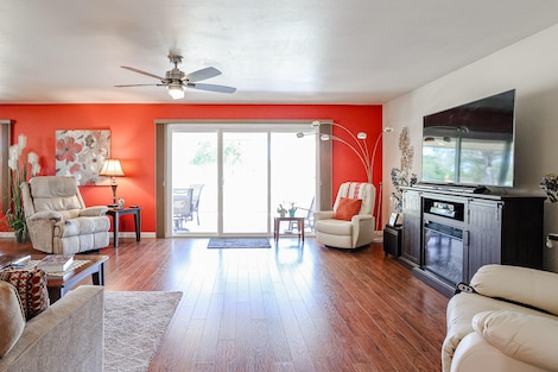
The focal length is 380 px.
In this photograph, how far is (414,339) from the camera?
270cm

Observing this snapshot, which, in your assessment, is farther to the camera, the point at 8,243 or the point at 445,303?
the point at 8,243

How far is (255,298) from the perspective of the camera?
344cm

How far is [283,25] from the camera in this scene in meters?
2.95

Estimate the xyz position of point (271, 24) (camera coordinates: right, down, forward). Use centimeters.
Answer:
(-6, -126, 292)

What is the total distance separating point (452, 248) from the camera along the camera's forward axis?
3.75 m

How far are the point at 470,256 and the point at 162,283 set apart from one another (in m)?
2.88

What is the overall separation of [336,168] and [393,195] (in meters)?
1.16

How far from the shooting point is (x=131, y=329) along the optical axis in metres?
2.70

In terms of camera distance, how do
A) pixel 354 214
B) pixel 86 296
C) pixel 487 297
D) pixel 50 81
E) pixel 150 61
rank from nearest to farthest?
pixel 86 296
pixel 487 297
pixel 150 61
pixel 50 81
pixel 354 214

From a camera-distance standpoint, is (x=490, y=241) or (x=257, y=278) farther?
(x=257, y=278)

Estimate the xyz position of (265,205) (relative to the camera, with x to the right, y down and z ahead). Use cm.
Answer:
(-24, 31, 638)

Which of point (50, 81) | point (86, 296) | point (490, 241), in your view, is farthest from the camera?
point (50, 81)

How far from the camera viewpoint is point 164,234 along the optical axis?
6213 millimetres

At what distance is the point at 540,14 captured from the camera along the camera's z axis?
2.87 m

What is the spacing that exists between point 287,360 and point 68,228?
368 centimetres

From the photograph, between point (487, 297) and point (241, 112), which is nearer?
point (487, 297)

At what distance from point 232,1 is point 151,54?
1343 mm

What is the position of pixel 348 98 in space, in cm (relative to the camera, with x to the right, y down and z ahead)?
(105, -135, 583)

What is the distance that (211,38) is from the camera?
3.16 meters

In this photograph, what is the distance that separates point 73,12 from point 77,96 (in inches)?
127

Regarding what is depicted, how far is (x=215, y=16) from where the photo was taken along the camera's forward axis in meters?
2.73

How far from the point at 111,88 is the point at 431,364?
4.76 m
